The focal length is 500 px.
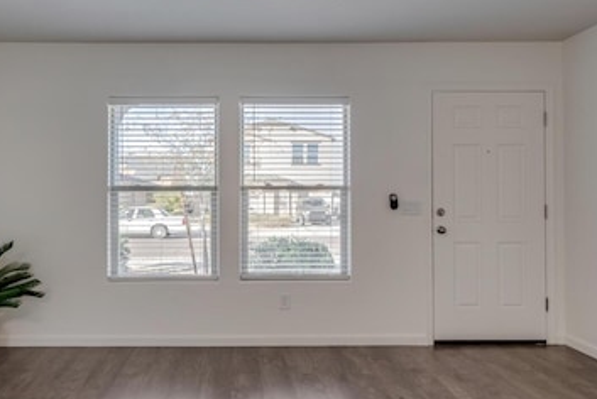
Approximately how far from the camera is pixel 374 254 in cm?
430

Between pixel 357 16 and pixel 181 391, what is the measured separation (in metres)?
2.83

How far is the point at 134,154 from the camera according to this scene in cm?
404

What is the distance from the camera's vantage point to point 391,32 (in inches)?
161

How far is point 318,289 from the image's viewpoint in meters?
4.22

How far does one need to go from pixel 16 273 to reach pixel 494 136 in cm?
408

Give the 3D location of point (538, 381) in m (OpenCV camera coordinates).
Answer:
(1.57, 1.23, 3.62)

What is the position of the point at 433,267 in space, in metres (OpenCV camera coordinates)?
(1.09, 0.58, 4.38)

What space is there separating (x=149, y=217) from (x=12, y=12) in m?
1.82

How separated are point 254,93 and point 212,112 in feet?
1.26

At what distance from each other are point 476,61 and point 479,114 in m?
0.44

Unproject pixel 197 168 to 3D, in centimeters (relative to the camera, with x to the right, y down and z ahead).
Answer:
(-87, -26, 411)

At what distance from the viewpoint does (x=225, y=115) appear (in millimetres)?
4132

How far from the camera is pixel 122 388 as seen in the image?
3.07 m

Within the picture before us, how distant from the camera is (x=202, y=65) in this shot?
4.10 m

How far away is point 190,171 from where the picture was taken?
13.5ft

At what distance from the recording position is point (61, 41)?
3880 millimetres

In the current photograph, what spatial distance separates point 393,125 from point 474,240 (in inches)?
46.4
